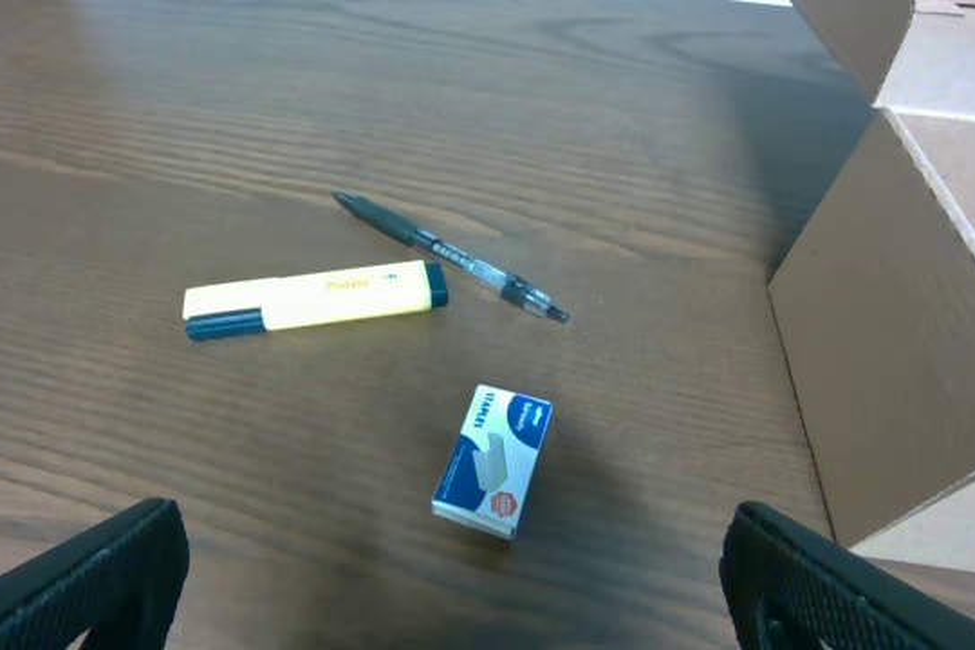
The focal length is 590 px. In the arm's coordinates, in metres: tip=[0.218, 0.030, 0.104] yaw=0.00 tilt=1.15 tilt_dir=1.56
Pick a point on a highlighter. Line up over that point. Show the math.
Highlighter: pixel (271, 304)
Going straight down, the gripper lands: below the image
Offset right in the image ≈ -0.076 m
Offset up in the image ≈ 0.137 m
Image right, in the arm's axes = (cos(yaw), sin(yaw)) = (cos(0.00), sin(0.00)) = (1.000, 0.000)
Image up, in the arm's axes = (-sin(yaw), cos(yaw)) = (0.000, 1.000)
Move = offset right × image right + offset up × image up = -0.076 × (1.000, 0.000) + 0.137 × (0.000, 1.000) = (-0.076, 0.137) m
New position = tip + move = (0.218, 0.030) + (-0.076, 0.137) = (0.142, 0.167) m
Length of the move = √((-0.076)² + 0.137²) = 0.157 m
Already lined up (within 0.02 m)? 0.157 ≥ 0.02, so no
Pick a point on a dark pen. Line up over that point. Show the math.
Dark pen: pixel (511, 287)
Going straight down, the gripper lands: below the image
Offset right in the image ≈ 0.032 m
Offset up in the image ≈ 0.158 m
Image right, in the arm's axes = (cos(yaw), sin(yaw)) = (cos(0.00), sin(0.00)) = (1.000, 0.000)
Image up, in the arm's axes = (-sin(yaw), cos(yaw)) = (0.000, 1.000)
Move = offset right × image right + offset up × image up = 0.032 × (1.000, 0.000) + 0.158 × (0.000, 1.000) = (0.032, 0.158) m
New position = tip + move = (0.218, 0.030) + (0.032, 0.158) = (0.250, 0.188) m
Length of the move = √(0.032² + 0.158²) = 0.161 m
Already lined up (within 0.02 m)? 0.161 ≥ 0.02, so no
